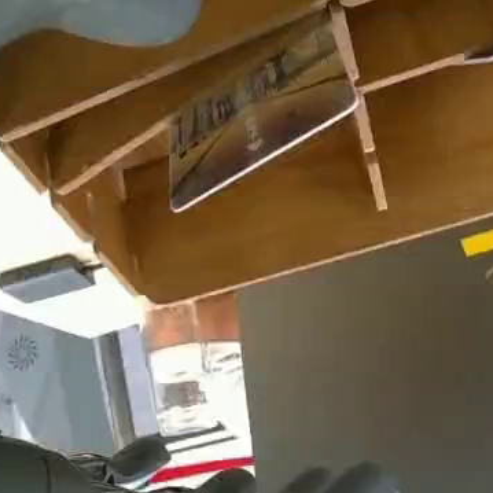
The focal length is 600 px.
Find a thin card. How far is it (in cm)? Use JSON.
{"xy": [247, 121], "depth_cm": 15.1}
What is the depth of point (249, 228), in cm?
23.0
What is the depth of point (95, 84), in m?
0.17
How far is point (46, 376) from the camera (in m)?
1.58
